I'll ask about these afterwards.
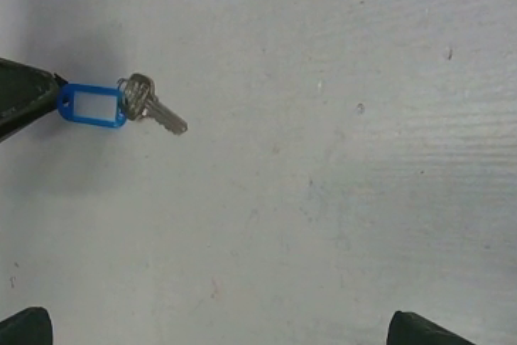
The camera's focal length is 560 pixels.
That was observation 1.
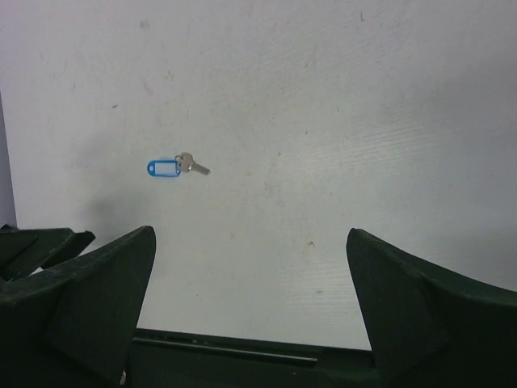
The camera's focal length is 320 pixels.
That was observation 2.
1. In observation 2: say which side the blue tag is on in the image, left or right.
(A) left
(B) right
(A)
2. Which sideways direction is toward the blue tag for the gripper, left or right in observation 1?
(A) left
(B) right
(A)
